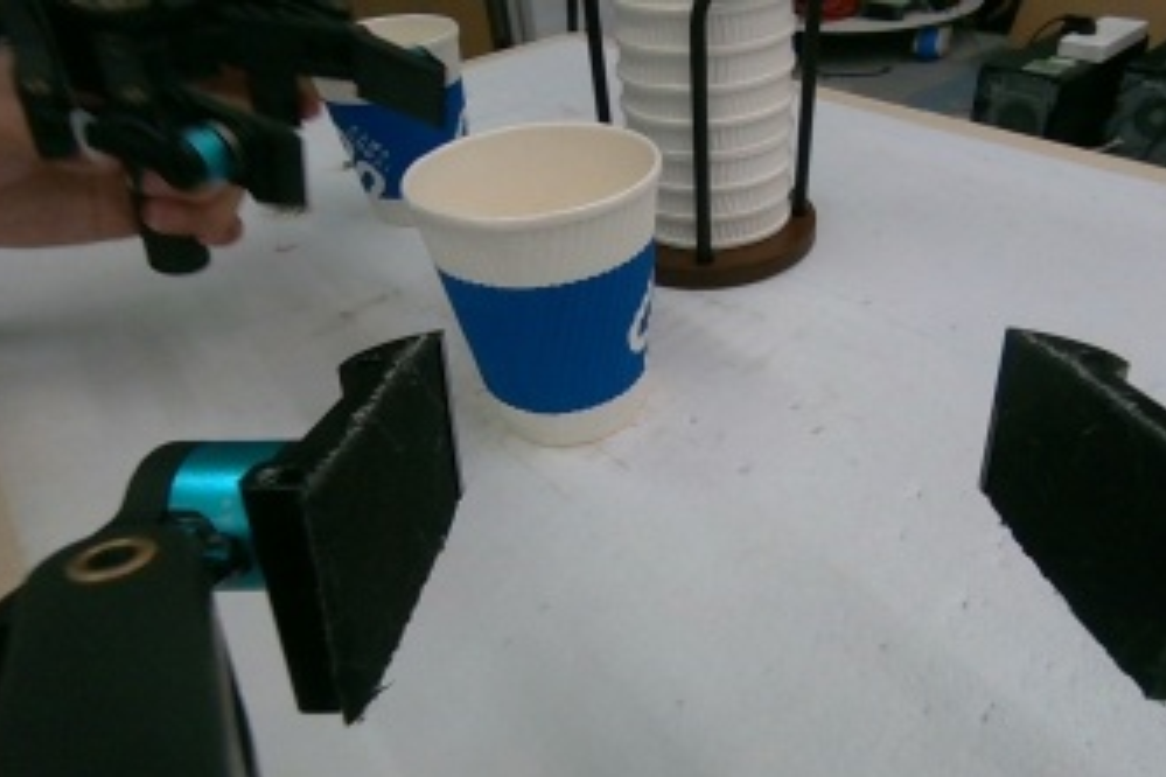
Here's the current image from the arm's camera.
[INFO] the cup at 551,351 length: 10.8 centimeters.
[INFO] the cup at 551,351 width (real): 6.4 centimeters.
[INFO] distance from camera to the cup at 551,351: 24.1 centimeters.
